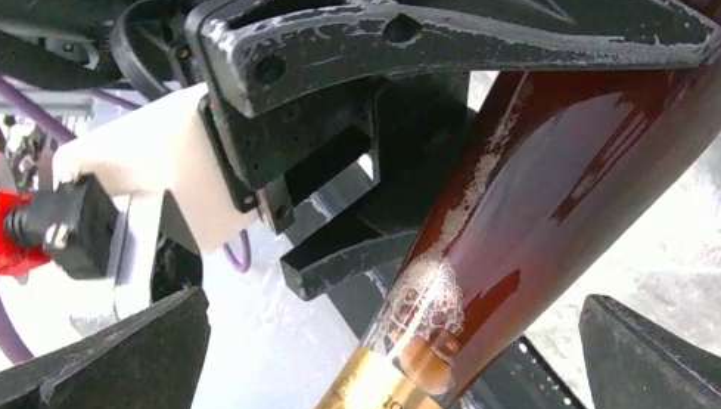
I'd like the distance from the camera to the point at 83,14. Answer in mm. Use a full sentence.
The point at 83,14 has a depth from the camera of 214 mm.
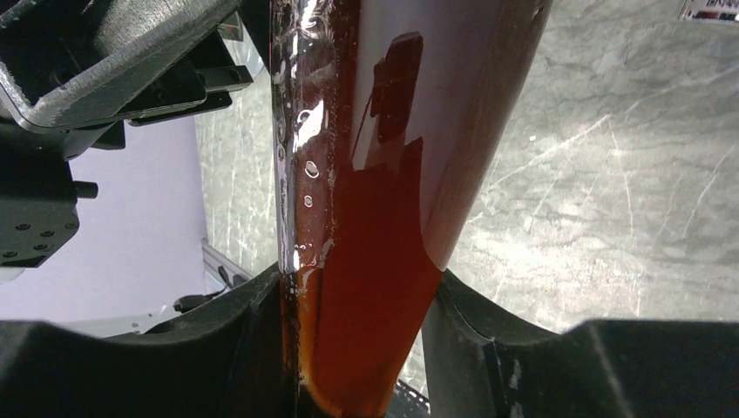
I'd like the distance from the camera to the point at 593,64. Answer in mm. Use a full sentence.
The point at 593,64 has a depth from the camera of 215 mm.
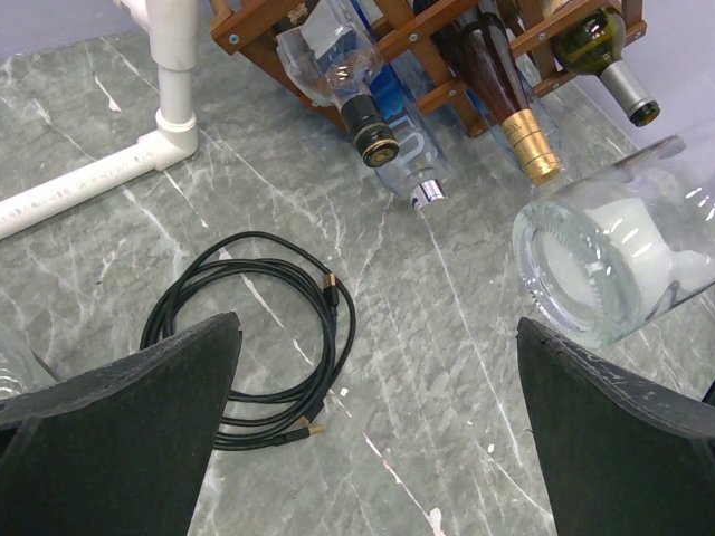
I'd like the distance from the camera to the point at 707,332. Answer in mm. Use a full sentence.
The point at 707,332 has a depth from the camera of 558 mm.
